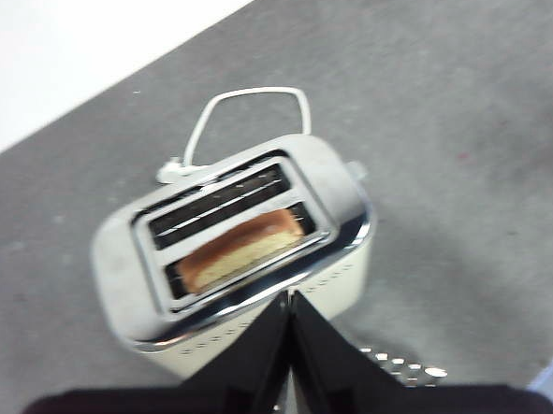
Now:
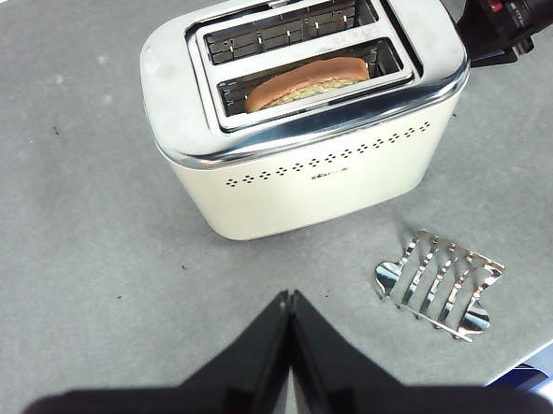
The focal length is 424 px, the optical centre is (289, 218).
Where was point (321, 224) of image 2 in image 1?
hidden
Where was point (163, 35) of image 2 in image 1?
[110, 229]
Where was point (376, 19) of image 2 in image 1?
[292, 185]
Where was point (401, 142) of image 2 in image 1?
[332, 283]
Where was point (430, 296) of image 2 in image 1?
hidden
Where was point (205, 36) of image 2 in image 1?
[148, 224]
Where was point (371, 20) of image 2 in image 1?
[289, 186]
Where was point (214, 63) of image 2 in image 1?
[159, 247]
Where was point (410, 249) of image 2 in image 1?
hidden
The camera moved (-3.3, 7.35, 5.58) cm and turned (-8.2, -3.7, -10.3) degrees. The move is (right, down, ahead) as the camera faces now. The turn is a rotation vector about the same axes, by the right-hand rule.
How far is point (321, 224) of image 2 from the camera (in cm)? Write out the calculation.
Match in image 1: hidden, so can't triangulate
Estimated depth: about 46.9 cm
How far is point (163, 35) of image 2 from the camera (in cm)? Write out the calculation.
Match in image 1: (110, 229)
Lens distortion: small
Corrected for the turn = (110, 229) rotated by (8.2, 3.7, 10.3) degrees = (146, 139)
Shift in y = 139 - 35 = 104 px
Pixels from centre = 139 - 218 = -79 px
Depth = (focal length * move down - pixels from centre * move ahead) / shift = (424 * 7.35 - (-79) * 5.58) / 104 = (3116.4 - (-440.82)) / 104 = 3557.22 / 104 = 34.2 cm
